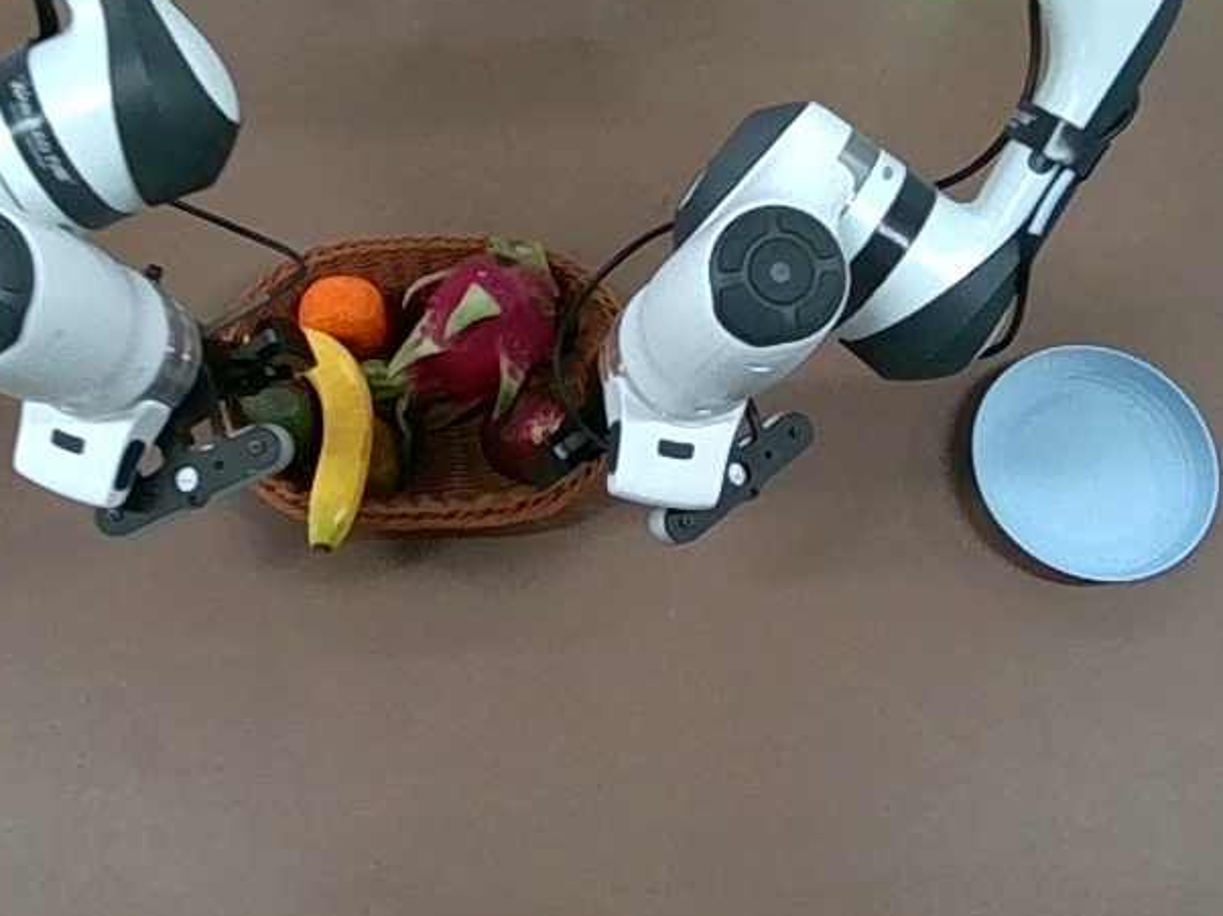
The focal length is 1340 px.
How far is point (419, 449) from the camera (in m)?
1.103
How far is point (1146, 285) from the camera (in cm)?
116.2
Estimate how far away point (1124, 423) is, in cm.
110.9
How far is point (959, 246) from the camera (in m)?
0.701
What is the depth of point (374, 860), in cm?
100.9
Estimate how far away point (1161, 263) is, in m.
1.170
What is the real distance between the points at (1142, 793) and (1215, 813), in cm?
5.4
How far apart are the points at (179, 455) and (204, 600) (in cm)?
34.0
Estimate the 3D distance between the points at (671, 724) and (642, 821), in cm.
7.6
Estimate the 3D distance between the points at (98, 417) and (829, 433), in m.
0.632
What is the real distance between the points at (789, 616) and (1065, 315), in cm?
36.7
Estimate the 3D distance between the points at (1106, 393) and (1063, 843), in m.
0.366
